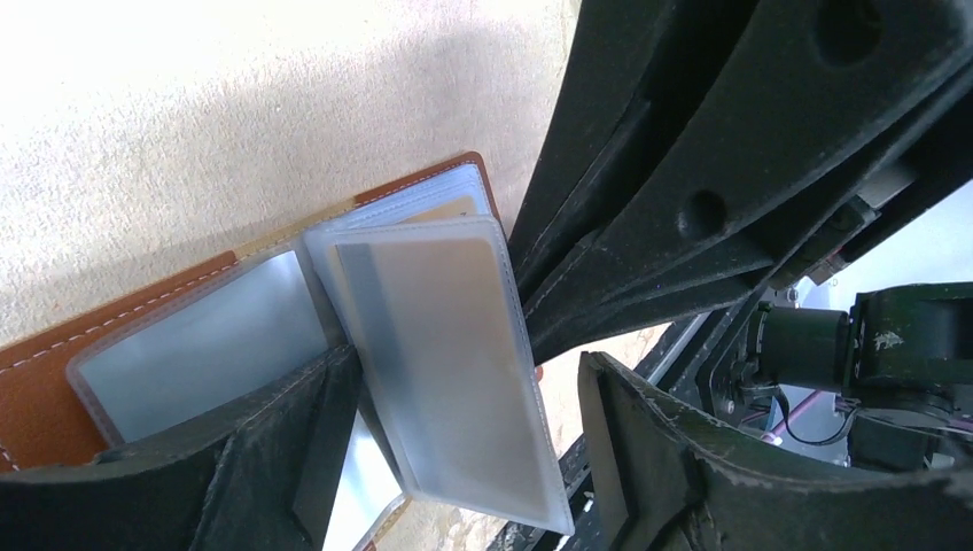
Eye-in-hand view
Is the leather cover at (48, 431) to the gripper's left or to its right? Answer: Left
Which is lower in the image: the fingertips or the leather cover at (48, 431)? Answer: The leather cover at (48, 431)
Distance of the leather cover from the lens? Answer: 10.9 cm
